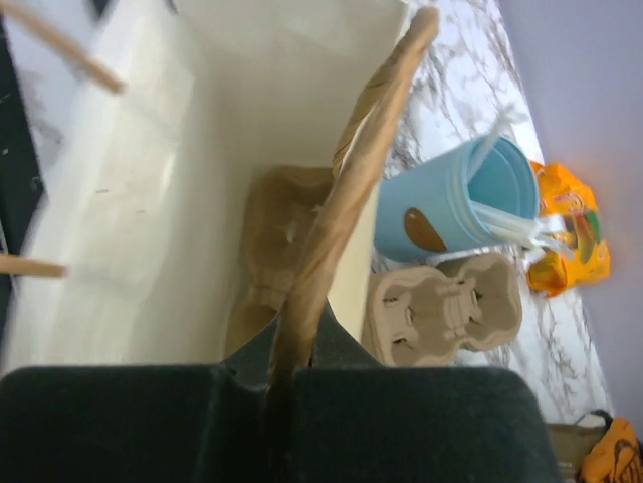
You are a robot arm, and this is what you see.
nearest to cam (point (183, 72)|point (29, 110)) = point (183, 72)
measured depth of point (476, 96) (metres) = 0.61
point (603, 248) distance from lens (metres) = 0.60
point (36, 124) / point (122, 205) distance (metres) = 0.24
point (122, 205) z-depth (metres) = 0.17
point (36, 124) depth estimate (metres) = 0.33
